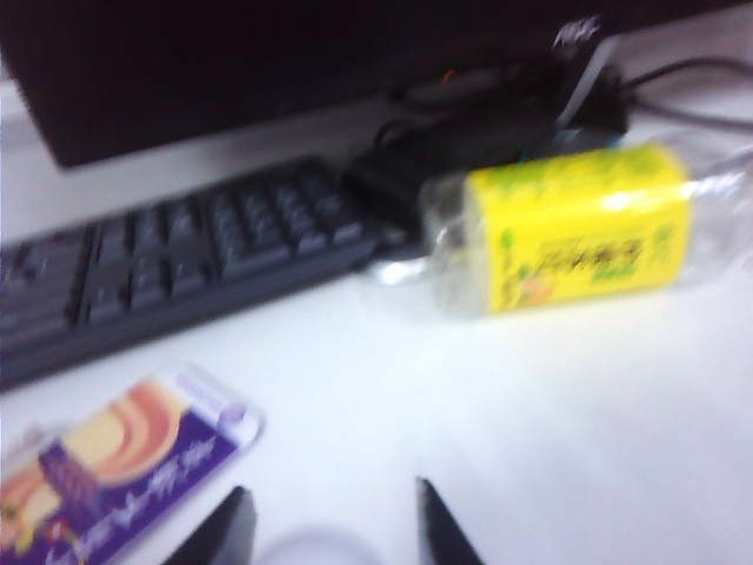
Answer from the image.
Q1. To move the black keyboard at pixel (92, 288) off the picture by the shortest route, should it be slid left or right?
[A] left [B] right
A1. A

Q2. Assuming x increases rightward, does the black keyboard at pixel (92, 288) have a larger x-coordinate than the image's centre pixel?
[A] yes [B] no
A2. B

